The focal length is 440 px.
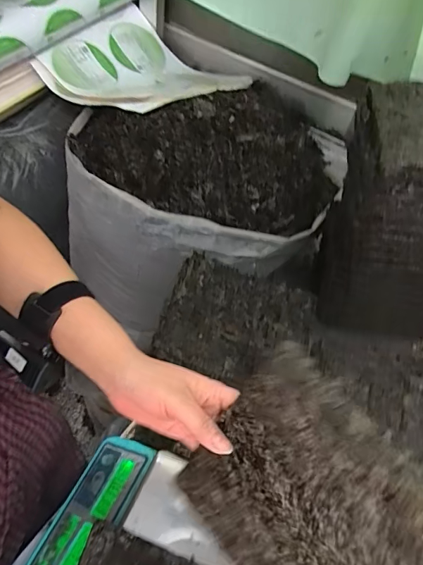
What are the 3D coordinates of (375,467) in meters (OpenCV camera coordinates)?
(0.101, 0.115, 0.276)

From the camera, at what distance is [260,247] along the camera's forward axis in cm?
77.8

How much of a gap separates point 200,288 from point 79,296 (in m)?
0.264

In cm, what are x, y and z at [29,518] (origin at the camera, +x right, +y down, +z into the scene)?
(-24.2, 31.2, 55.4)

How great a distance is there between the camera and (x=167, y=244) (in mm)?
731

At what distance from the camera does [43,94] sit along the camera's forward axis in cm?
91.8

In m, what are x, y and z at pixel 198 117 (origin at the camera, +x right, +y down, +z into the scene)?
(-0.025, -0.290, 0.772)

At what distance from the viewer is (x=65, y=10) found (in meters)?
0.901

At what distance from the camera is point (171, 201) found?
74.9 cm

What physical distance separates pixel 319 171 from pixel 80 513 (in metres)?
0.742

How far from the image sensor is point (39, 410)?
1.743 feet

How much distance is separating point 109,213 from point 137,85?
1.257 feet

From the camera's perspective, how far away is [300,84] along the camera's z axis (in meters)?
1.001

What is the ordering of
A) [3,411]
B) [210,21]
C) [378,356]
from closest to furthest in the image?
[3,411] < [378,356] < [210,21]

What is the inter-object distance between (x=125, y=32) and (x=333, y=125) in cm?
53.6

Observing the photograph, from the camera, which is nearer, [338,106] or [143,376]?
[143,376]

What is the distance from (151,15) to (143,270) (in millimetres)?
664

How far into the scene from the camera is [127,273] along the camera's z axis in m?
0.839

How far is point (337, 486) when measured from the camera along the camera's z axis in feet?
0.958

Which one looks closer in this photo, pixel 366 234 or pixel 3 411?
pixel 3 411

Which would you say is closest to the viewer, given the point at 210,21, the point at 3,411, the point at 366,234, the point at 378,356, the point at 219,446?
the point at 219,446

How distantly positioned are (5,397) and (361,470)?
0.370 metres

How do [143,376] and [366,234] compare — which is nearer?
[143,376]
